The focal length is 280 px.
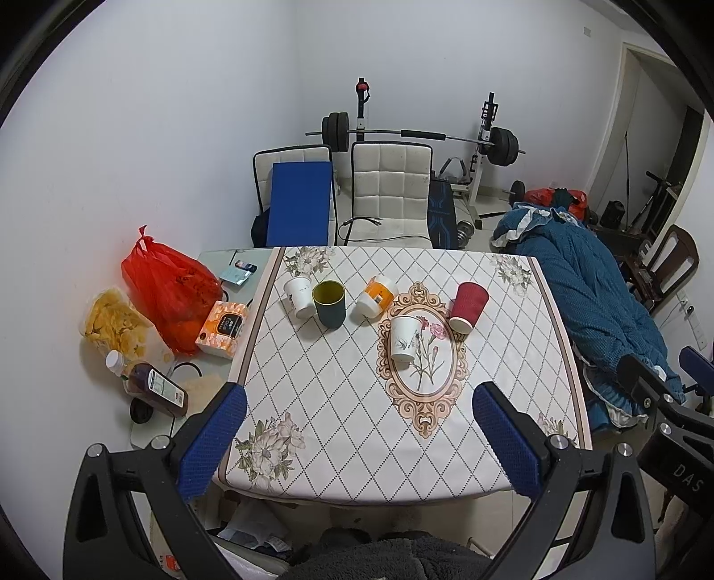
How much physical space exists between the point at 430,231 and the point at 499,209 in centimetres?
107.0

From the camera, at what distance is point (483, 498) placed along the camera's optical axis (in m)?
0.935

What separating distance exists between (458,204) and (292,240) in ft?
5.724

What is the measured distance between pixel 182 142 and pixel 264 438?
898 millimetres

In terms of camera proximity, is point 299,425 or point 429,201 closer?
point 299,425

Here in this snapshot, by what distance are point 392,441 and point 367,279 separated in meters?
0.433

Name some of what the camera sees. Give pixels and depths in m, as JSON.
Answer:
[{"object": "green cup", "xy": [329, 304], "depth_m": 0.643}, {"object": "white cup", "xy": [298, 296], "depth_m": 0.662}, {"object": "orange cup", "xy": [377, 298], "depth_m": 0.644}, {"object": "table", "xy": [446, 482], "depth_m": 0.440}]

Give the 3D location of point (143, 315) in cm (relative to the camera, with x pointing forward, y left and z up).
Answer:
(52.7, 53.9, -3.0)

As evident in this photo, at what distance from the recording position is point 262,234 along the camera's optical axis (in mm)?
1295

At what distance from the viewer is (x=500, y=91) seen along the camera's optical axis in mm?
1558

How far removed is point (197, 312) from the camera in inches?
24.46

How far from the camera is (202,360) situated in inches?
24.26

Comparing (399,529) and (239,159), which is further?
(239,159)

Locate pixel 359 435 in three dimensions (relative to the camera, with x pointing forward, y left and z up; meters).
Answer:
(0.512, 0.000, -0.268)

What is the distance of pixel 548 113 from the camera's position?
1.585 m

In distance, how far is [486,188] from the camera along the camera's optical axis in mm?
2392

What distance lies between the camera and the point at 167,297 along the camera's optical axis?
54.8cm

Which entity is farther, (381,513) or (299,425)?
(381,513)
